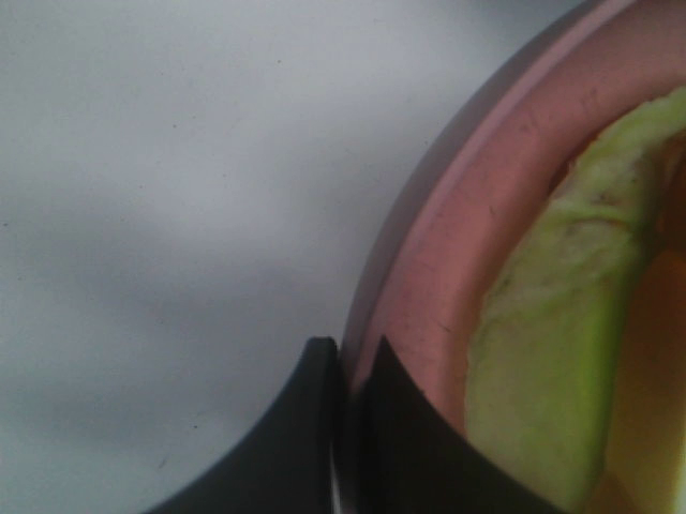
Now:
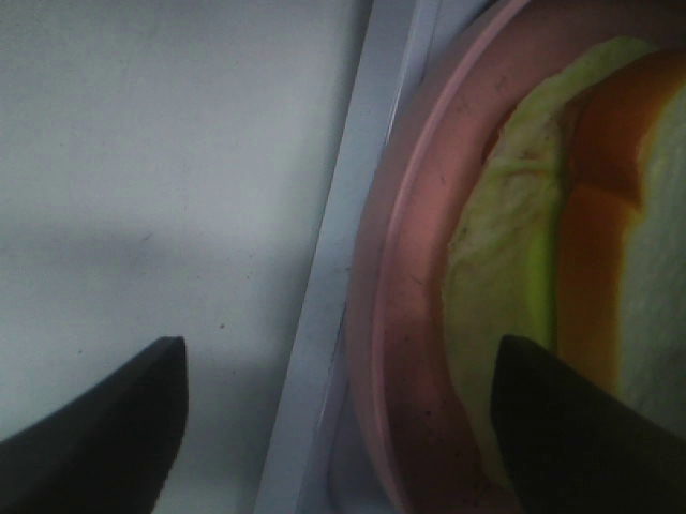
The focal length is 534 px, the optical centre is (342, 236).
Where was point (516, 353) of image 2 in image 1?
on the gripper
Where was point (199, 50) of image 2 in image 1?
out of view
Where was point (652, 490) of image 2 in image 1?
on the gripper
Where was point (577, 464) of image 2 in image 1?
on the gripper
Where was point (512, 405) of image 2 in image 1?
on the gripper
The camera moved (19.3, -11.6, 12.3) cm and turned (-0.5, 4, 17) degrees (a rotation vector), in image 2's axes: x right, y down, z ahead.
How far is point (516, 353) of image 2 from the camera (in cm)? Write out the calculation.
Same point in image 1: it moves with the camera, so can't triangulate
Depth ~ 10.9 cm
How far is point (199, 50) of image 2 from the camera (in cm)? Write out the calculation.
Same point in image 1: out of view, so can't triangulate
Depth ~ 17.8 cm
